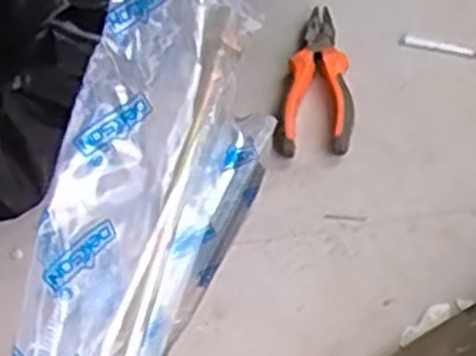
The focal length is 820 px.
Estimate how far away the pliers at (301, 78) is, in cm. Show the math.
Opposite edges: (318, 6), (293, 157)
True size across the line of sight ≈ 13.6 cm
Size in the image = √((318 − 293)² + (157 − 6)²) = 153 px
Depth = focal length × true size ÷ size in the image = 820 × 13.6 ÷ 153 = 72.9 cm
